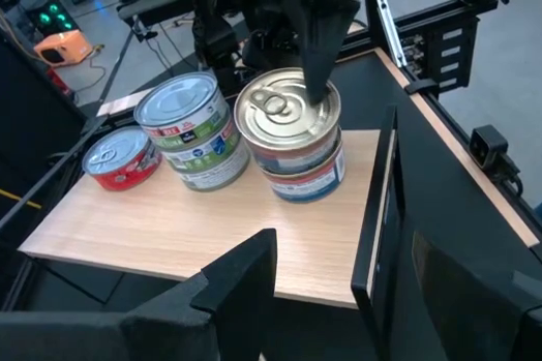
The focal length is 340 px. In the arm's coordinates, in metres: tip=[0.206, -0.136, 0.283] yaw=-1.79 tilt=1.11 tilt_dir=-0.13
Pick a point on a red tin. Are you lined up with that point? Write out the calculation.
Red tin: at (122, 160)
Where the gripper would land if it went straight down: below the picture
Error right in the picture ≈ -0.260 m
Error up in the picture ≈ 0.234 m
Picture right, in the arm's axes = (cos(yaw), sin(yaw)) = (cos(-1.79), sin(-1.79)) = (-0.217, -0.976)
Picture up, in the arm's axes = (-sin(yaw), cos(yaw)) = (0.976, -0.217)
Move = error right × picture right + error up × picture up = -0.260 × (-0.217, -0.976) + 0.234 × (0.976, -0.217) = (0.285, 0.203) m
Target = tip + move = (0.206, -0.136) + (0.285, 0.203) = (0.491, 0.067) m
Distance to move = √(0.285² + 0.203²) = 0.350 m
Lined up (within 0.02 m)? 0.350 ≥ 0.02, so no
